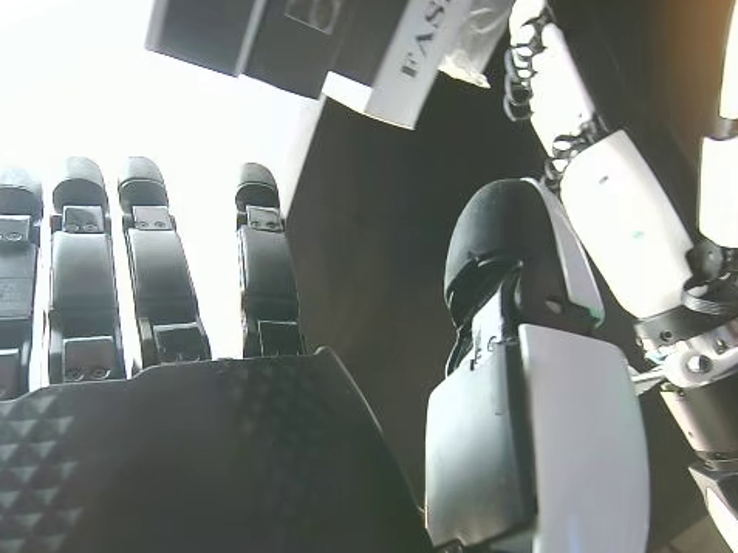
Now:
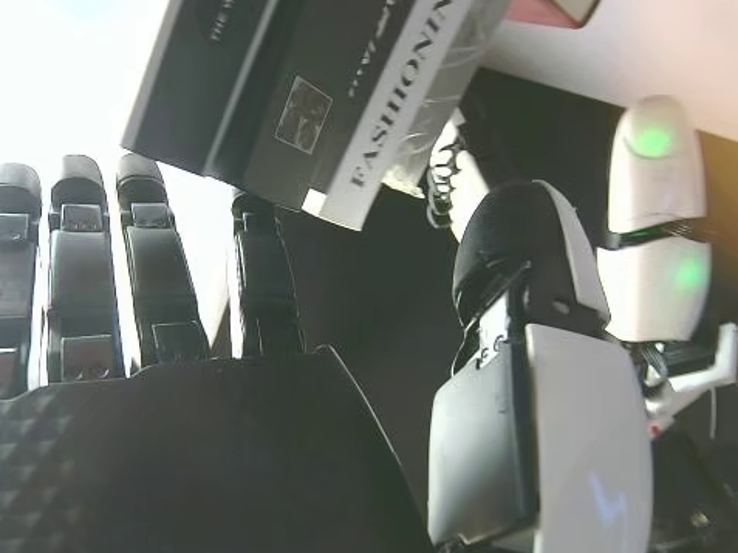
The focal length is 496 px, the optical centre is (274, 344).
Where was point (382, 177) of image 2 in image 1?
[440, 64]
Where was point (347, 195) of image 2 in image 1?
[397, 88]
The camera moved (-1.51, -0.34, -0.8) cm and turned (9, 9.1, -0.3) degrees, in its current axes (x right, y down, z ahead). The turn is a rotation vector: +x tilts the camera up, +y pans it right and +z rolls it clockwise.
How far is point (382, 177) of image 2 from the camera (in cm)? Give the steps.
Same point in image 1: (440, 64)
Lens distortion: too large to triangulate
Depth by eye: about 23.6 cm
